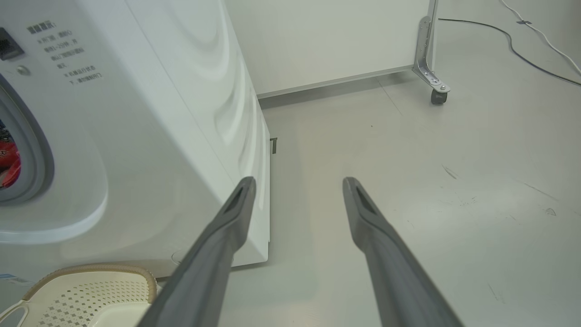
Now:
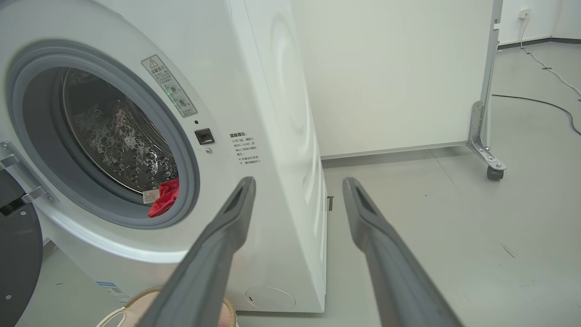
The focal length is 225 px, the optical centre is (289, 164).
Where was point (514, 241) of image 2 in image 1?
[456, 162]
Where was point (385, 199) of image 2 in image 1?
[331, 134]
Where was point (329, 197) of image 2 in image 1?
[273, 139]
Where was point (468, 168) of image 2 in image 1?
[414, 95]
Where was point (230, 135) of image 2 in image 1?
[30, 30]
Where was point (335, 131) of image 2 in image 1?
[273, 61]
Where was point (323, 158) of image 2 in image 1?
[261, 96]
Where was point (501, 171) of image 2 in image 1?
[444, 94]
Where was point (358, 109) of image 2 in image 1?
[297, 31]
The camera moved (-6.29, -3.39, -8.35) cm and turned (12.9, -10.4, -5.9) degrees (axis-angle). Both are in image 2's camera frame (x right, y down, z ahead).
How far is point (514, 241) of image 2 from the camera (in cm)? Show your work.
Match in image 1: (456, 162)
Lens distortion: too large to triangulate
Estimated depth ≈ 50.1 cm
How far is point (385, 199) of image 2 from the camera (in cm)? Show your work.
Match in image 1: (331, 134)
Lens distortion: small
Without the rotation = (331, 134) rotated by (-12.9, 10.4, 5.9) degrees = (376, 192)
Shift in x = 376 - 385 = -9 px, too small to triangulate
Estimated depth ≈ 73.2 cm
